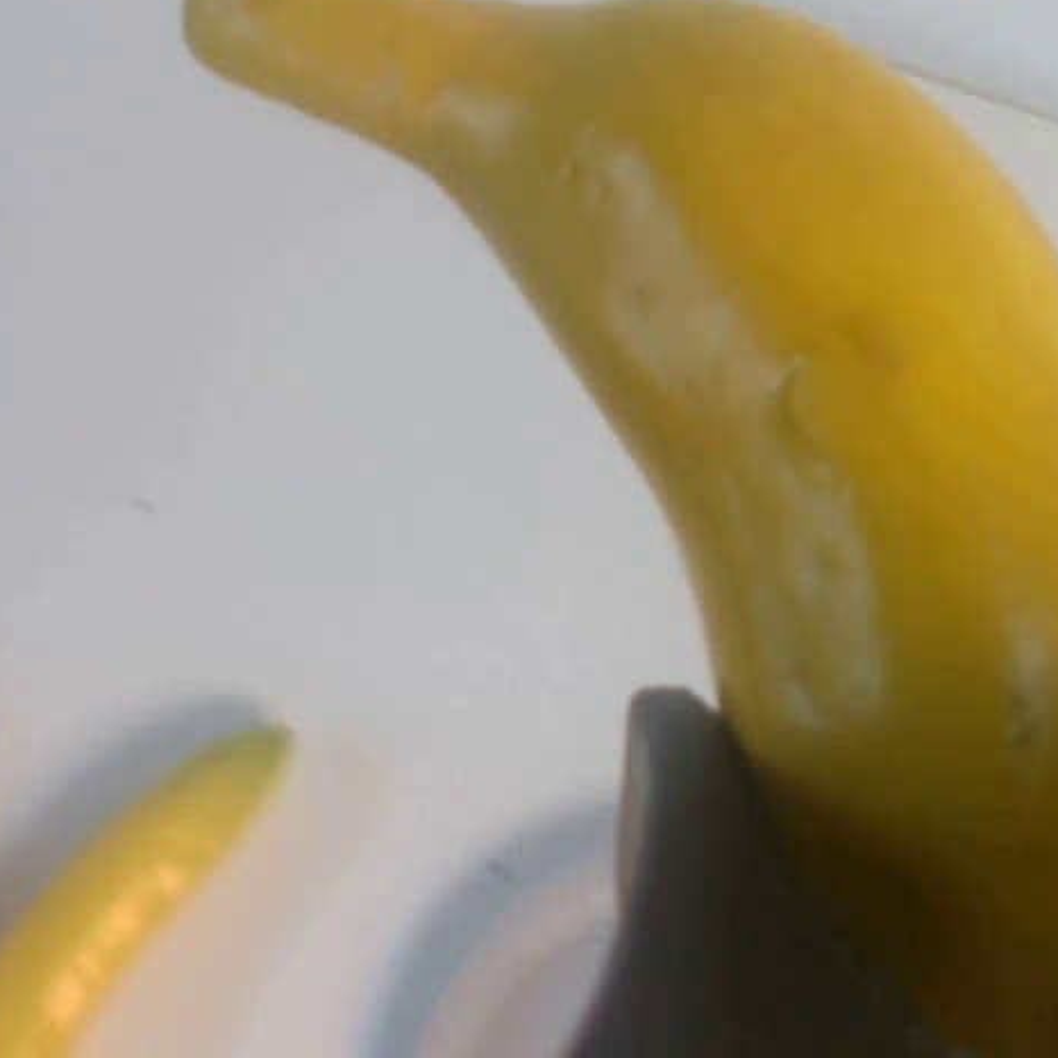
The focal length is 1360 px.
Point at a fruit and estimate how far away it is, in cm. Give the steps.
Location: (32, 1002)
Edge pixels: (73, 862), (158, 930)
Apparent span = √((158 − 73)² + (930 − 862)²) = 109 px
Real span ≈ 3.2 cm
Depth = focal length × real span ÷ apparent span = 1360 × 3.2 ÷ 109 = 39.9 cm
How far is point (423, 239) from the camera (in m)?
0.503
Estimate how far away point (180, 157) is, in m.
0.512
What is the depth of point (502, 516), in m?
0.478
